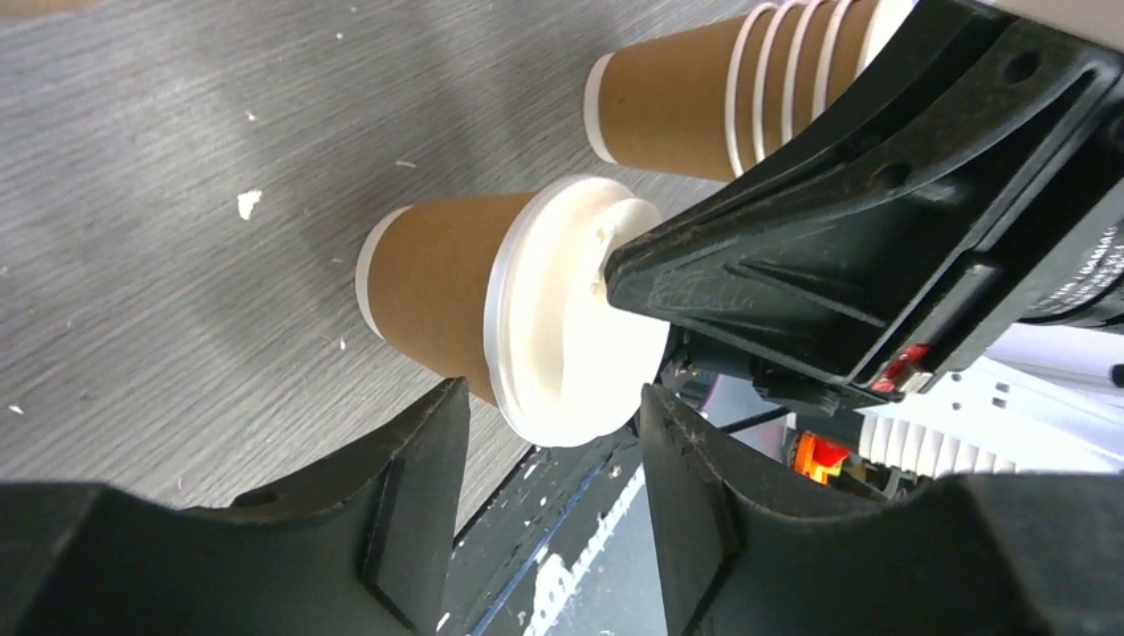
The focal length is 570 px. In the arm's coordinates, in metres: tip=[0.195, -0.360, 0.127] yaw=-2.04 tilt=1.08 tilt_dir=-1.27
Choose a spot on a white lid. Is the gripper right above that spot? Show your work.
White lid: at (571, 350)
Spot straight below the gripper: (492, 375)
Offset right in the image ≈ 0.019 m
Offset up in the image ≈ 0.005 m
Image right, in the arm's axes = (cos(yaw), sin(yaw)) = (cos(-2.04), sin(-2.04)) = (-0.452, -0.892)
Image up, in the arm's axes = (-sin(yaw), cos(yaw)) = (0.892, -0.452)
Move = offset right × image right + offset up × image up = 0.019 × (-0.452, -0.892) + 0.005 × (0.892, -0.452) = (-0.004, -0.019) m
Target = tip + move = (0.195, -0.360) + (-0.004, -0.019) = (0.191, -0.379) m
Distance to move = √((-0.004)² + (-0.019)²) = 0.019 m
Lined up (within 0.02 m)? 0.019 < 0.02, so yes
